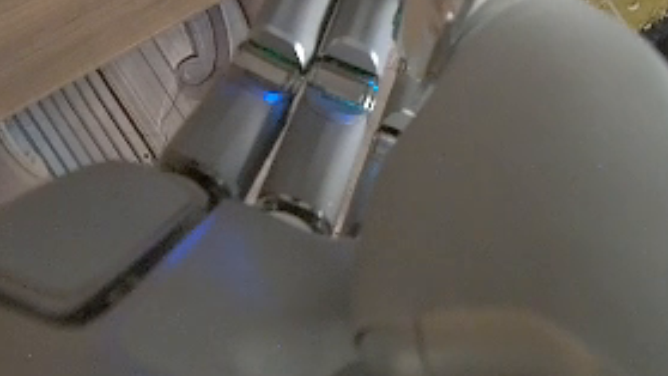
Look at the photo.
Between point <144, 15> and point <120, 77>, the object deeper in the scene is point <120, 77>.
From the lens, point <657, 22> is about 508 millimetres away.
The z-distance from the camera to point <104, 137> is 570 millimetres.
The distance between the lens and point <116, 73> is 560 millimetres.
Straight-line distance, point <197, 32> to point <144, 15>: 89 millimetres.
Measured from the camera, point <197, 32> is 556 millimetres away.
